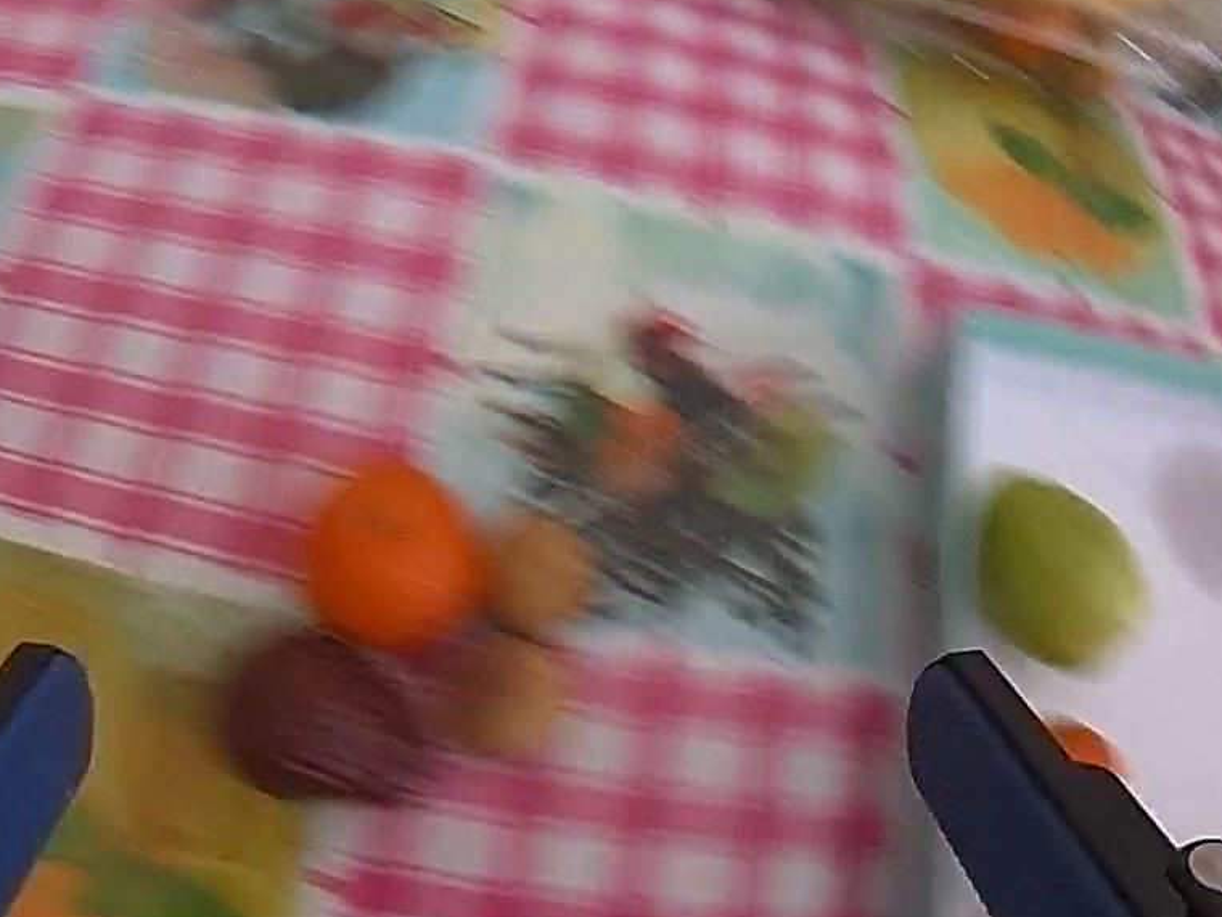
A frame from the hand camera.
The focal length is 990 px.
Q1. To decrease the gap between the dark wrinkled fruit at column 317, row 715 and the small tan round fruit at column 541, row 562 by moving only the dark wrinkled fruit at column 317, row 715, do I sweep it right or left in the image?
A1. right

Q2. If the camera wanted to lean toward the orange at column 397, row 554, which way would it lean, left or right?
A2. left

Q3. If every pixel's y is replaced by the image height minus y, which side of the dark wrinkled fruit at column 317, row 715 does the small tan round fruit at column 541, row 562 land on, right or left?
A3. right

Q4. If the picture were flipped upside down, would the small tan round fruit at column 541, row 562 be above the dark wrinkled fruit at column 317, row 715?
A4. no

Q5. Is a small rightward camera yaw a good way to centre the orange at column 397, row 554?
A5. no

